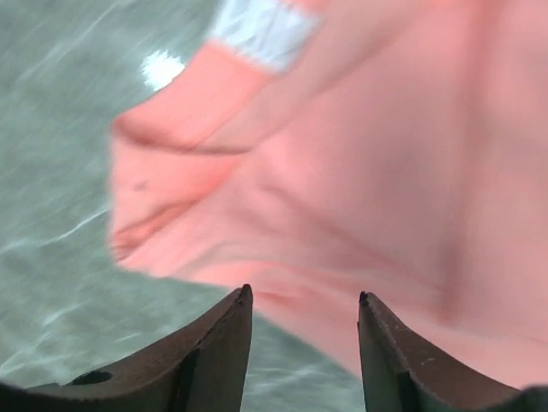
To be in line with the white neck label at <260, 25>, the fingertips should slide 2.0cm left.
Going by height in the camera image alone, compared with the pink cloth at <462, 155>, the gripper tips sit lower.
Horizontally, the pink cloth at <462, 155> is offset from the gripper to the right.
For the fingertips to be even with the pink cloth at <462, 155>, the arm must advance 7.5cm.
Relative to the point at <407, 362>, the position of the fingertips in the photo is higher.
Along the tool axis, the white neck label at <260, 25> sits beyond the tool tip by 9.9cm.
